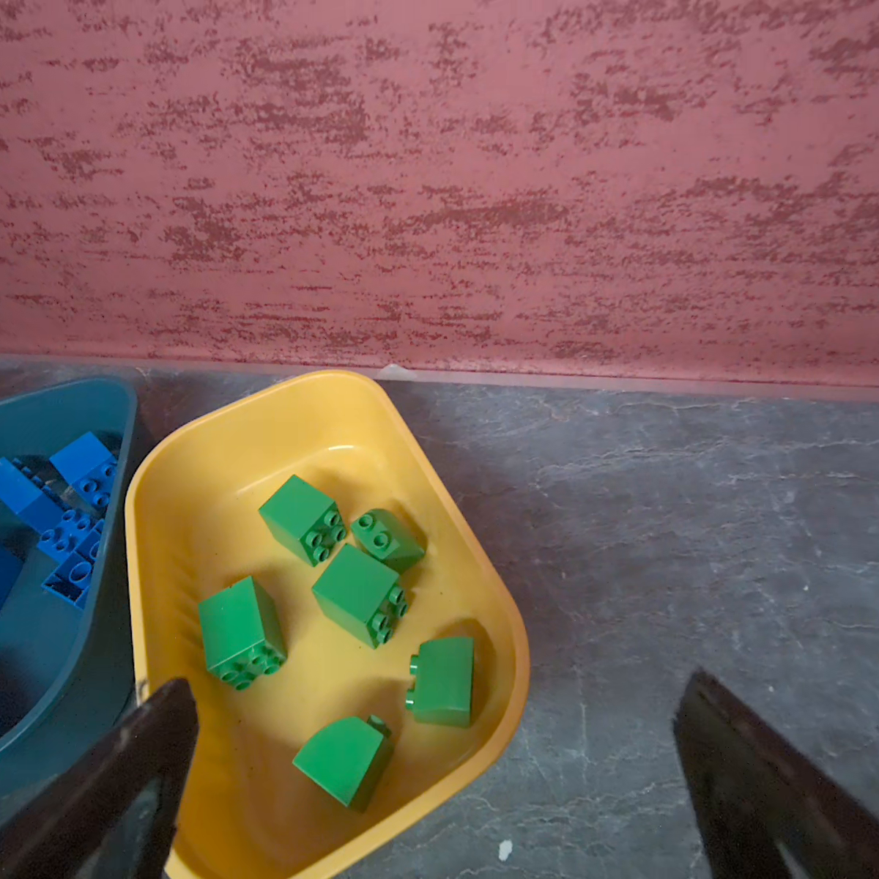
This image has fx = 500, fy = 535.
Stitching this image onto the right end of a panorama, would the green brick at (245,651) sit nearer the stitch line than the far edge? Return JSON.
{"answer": "yes"}
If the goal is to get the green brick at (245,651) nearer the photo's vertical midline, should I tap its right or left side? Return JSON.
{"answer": "left"}
